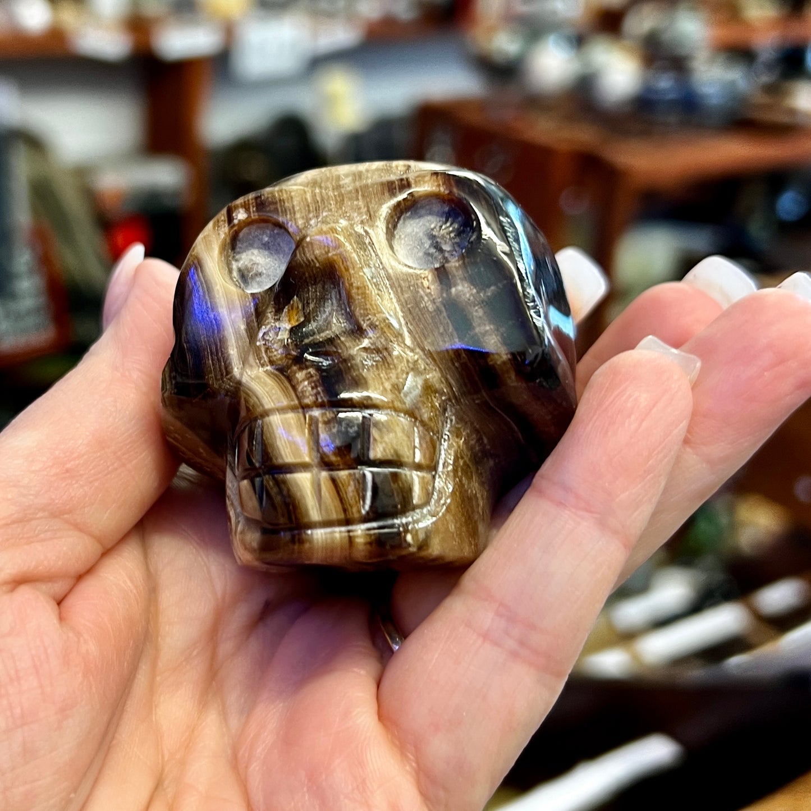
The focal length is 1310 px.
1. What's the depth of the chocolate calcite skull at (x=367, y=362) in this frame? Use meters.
0.176
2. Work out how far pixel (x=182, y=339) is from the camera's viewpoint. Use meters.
0.185
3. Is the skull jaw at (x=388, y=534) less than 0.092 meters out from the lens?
nope
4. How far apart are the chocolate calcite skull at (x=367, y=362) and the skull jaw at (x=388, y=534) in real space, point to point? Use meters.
0.024
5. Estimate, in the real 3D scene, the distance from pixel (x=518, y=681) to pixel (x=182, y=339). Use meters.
0.066
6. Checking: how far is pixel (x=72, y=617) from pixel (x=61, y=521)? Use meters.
0.014
